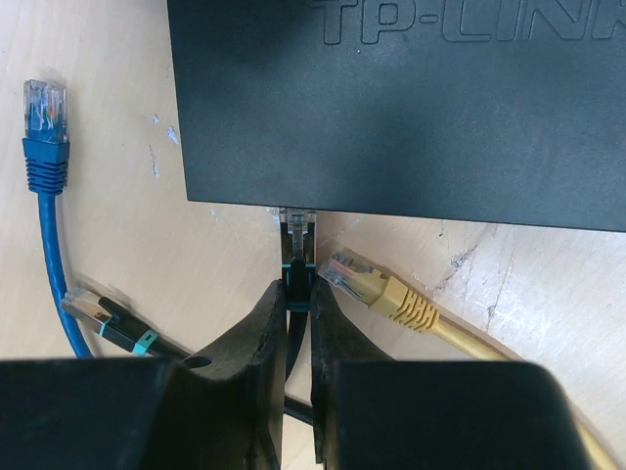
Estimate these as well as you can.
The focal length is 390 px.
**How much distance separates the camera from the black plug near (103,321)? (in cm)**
16.7 centimeters

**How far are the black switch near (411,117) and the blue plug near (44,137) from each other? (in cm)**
13.5 centimeters

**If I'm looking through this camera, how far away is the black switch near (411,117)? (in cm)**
9.6 centimeters

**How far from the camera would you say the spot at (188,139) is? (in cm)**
10.7 centimeters

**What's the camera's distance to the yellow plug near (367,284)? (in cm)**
13.1 centimeters

